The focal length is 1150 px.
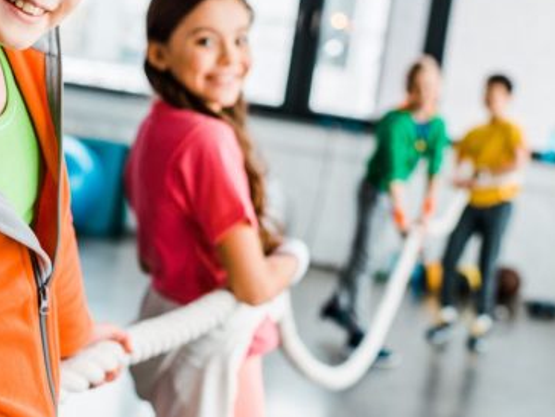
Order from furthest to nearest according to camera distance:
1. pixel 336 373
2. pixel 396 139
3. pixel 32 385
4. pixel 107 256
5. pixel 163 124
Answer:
1. pixel 107 256
2. pixel 396 139
3. pixel 336 373
4. pixel 163 124
5. pixel 32 385

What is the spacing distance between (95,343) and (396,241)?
664cm

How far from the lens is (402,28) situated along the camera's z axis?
26.3 ft

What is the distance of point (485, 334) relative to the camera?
5990 mm

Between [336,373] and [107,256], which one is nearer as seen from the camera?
[336,373]

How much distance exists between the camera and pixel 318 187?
26.1ft

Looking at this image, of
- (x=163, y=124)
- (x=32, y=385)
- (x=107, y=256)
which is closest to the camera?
(x=32, y=385)

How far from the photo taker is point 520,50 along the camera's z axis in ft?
25.8

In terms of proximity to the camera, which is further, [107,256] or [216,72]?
[107,256]

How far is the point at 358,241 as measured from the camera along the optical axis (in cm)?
519

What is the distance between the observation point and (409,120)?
16.5ft

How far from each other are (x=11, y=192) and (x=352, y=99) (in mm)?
7140

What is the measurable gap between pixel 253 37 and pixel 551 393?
12.9 feet

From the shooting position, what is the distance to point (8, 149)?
1056 millimetres

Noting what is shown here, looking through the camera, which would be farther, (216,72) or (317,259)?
(317,259)

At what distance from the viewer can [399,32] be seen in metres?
8.02

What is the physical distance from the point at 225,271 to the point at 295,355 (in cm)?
60

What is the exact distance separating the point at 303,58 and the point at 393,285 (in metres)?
4.51

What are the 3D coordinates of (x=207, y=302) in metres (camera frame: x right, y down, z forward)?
(-0.10, 0.14, 1.67)

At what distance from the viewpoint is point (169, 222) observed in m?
1.78

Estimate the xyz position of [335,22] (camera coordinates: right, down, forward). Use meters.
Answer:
(0.40, -1.30, 8.07)

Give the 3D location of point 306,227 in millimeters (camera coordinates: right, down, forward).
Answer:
(197, 130, 7911)

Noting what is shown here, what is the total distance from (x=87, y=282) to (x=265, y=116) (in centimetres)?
269
